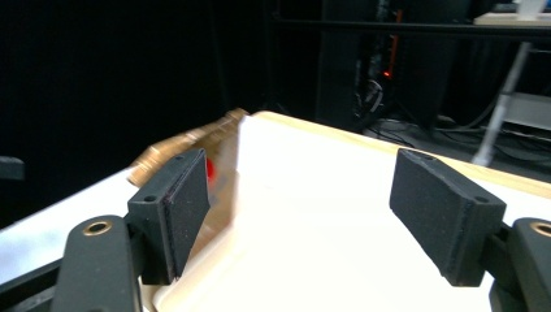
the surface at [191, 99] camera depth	137.1 centimeters
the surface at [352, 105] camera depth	170.7 centimeters
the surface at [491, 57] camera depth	153.8 centimeters
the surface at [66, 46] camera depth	95.2 centimeters
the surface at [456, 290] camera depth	26.2 centimeters
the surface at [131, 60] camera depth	112.4 centimeters
